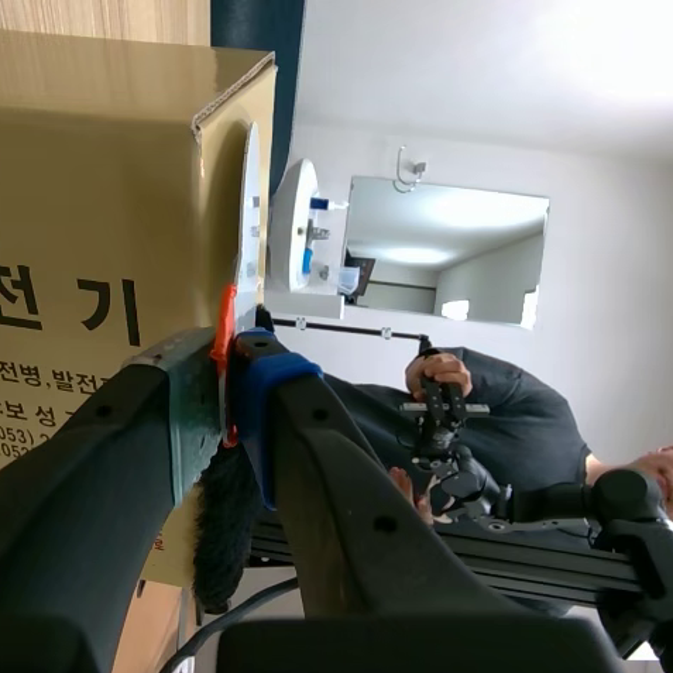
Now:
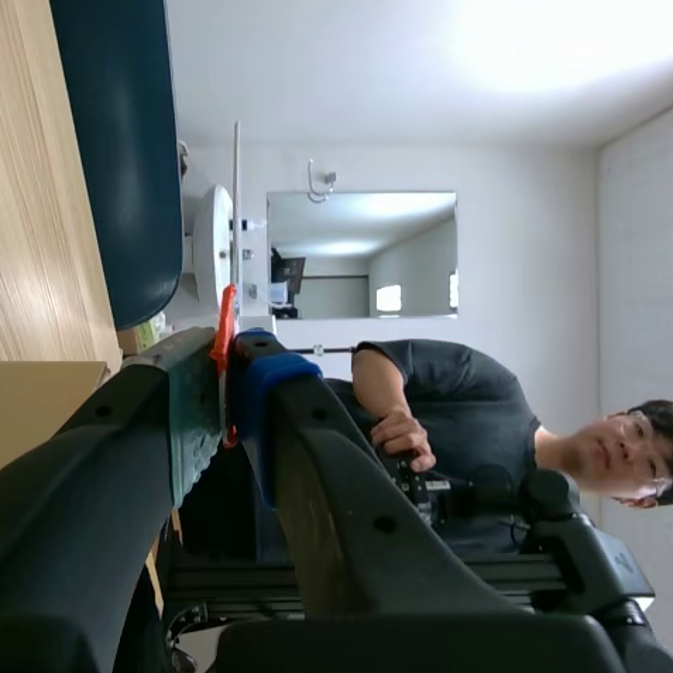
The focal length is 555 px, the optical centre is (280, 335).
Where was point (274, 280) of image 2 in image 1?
[347, 264]
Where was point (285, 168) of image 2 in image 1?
[374, 155]
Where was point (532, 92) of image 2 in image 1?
[652, 98]
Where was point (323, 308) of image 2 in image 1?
[391, 302]
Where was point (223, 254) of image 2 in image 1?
[301, 231]
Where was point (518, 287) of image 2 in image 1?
[601, 307]
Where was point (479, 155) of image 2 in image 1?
[579, 165]
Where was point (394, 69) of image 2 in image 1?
[506, 58]
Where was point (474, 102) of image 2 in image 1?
[585, 103]
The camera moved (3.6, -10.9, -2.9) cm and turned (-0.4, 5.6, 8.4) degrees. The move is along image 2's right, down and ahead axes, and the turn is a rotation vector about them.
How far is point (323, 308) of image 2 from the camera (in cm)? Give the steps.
Same point in image 1: (391, 302)
Lens distortion: small
Corrected for the turn = (391, 302) rotated by (0.4, -5.6, -8.4) degrees = (330, 287)
Disparity in y = 287 - 308 = -21 px
Pixels from centre = 287 - 335 = -48 px
Depth = (focal length * move down - pixels from centre * move ahead) / disparity = (555 * (-10.9) - (-48) * (-2.9)) / (-21) = (-6049.5 - 139.2) / (-21) = -6188.7 / (-21) = 294.7 cm
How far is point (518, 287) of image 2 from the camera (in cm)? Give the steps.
Same point in image 1: (601, 307)
Lens distortion: small
Corrected for the turn = (601, 307) rotated by (0.4, -5.6, -8.4) degrees = (525, 264)
Disparity in y = 264 - 287 = -23 px
Pixels from centre = 264 - 335 = -71 px
Depth = (focal length * move down - pixels from centre * move ahead) / disparity = (555 * (-10.9) - (-71) * (-2.9)) / (-23) = (-6049.5 - 205.9) / (-23) = -6255.4 / (-23) = 272.0 cm
